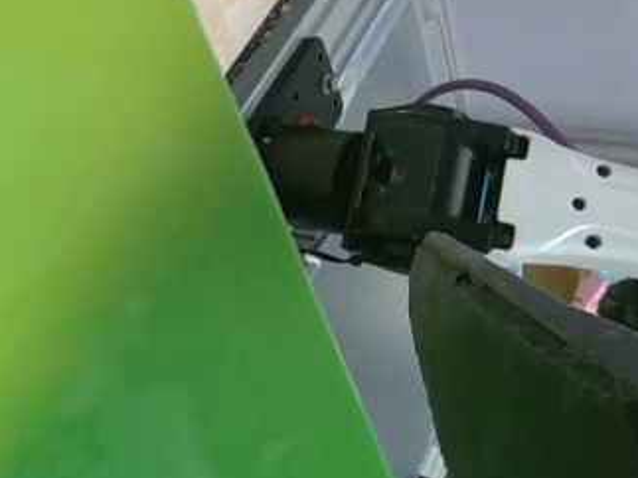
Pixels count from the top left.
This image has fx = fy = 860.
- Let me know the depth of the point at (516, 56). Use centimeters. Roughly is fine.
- 81cm.
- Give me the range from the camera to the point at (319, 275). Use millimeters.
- 641mm.
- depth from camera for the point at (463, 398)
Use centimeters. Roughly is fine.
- 13cm.
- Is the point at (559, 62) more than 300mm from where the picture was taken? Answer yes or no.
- Yes.
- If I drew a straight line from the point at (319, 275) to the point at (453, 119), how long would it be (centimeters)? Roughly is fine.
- 21cm.
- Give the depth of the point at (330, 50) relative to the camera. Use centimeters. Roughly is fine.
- 60cm.
